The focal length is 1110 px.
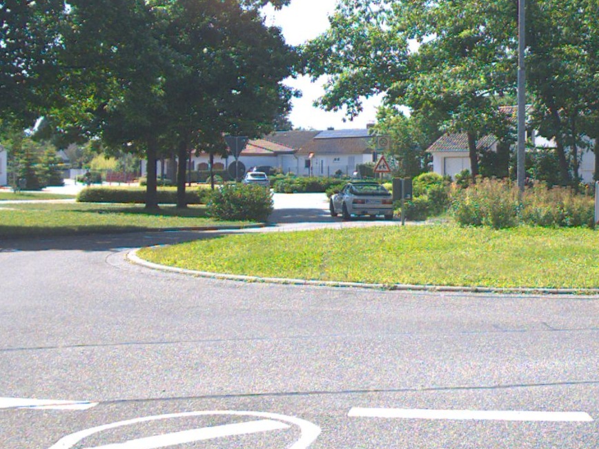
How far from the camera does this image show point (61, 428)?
672cm

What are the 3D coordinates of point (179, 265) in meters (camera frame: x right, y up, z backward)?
(-1.67, -0.55, -16.08)

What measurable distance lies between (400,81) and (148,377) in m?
34.2

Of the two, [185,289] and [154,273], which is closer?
[185,289]

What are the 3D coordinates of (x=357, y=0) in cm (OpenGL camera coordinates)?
(228, 847, -4388)

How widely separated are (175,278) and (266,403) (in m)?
7.78

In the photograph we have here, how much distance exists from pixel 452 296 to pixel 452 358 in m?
3.75

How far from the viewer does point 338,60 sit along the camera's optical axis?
4277cm

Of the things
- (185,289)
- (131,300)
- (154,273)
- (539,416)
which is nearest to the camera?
(539,416)

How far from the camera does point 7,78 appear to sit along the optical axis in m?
24.0

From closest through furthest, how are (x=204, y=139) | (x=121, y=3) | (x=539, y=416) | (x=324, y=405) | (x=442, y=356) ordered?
(x=539, y=416) → (x=324, y=405) → (x=442, y=356) → (x=121, y=3) → (x=204, y=139)

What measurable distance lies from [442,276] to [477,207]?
600 cm

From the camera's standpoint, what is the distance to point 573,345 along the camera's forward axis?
9190 mm

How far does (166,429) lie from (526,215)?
42.3 ft

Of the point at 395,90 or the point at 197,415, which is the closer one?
the point at 197,415

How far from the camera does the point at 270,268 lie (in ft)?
48.7

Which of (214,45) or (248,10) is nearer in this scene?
(214,45)

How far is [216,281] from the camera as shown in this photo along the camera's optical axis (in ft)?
47.4

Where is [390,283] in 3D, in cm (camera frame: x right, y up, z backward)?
(107, -67, -1313)

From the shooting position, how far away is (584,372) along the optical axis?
7.99 m

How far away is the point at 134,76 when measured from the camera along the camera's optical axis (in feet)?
89.1

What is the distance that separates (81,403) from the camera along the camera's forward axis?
292 inches

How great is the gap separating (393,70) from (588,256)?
27350 mm
